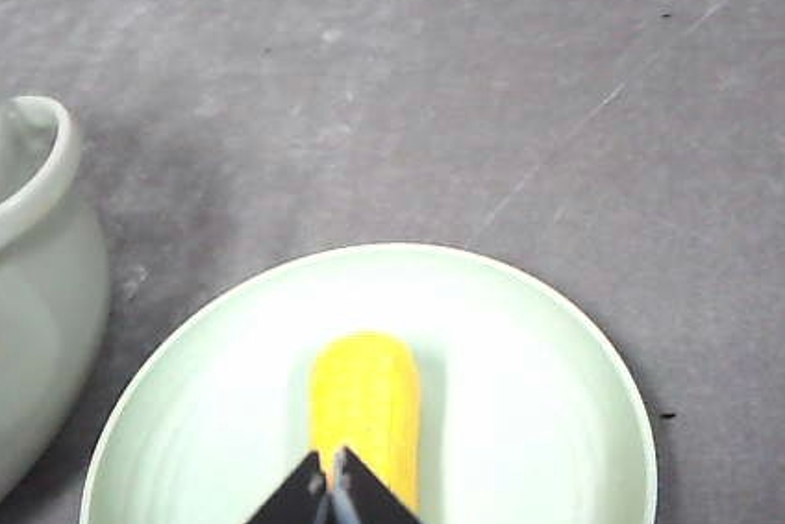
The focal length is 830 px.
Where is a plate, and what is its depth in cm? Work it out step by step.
Pixel: (539, 426)
Edge pixels: (102, 433), (653, 442)
Span in pixels = √((653 − 102)² + (442 − 433)²) = 551 px
Actual span ≈ 19.9 cm
Depth = focal length × actual span / span in pixels = 830 × 19.9 / 551 = 30.0 cm
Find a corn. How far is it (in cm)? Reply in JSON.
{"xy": [367, 397], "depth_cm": 28.7}
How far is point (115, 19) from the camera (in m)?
0.575
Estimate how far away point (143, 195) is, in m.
0.449
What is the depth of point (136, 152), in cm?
47.5
